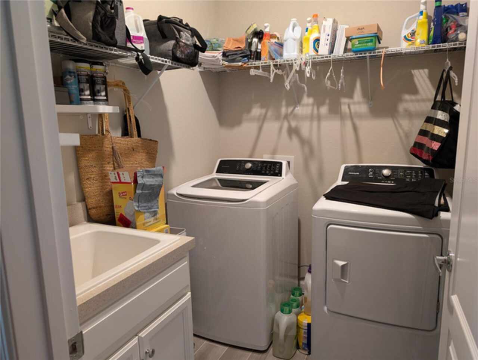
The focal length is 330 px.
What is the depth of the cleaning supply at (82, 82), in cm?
147.0
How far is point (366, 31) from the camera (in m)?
2.429
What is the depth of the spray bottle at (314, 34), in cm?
214.5
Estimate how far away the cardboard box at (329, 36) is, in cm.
248.9
